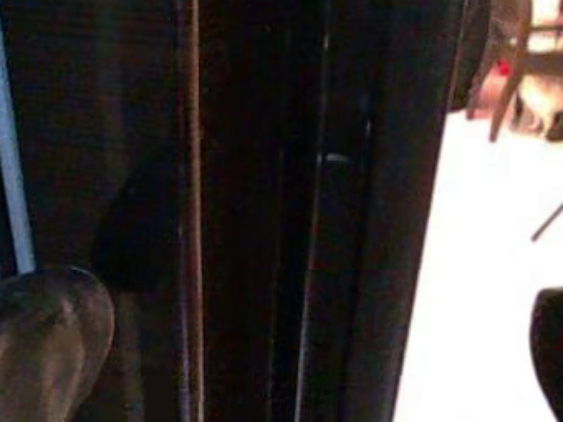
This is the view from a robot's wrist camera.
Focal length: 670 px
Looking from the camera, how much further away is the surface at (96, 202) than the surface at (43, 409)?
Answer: 2.5 cm
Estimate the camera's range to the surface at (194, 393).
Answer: 12.0 cm
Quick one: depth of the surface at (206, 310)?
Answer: 11.6 cm
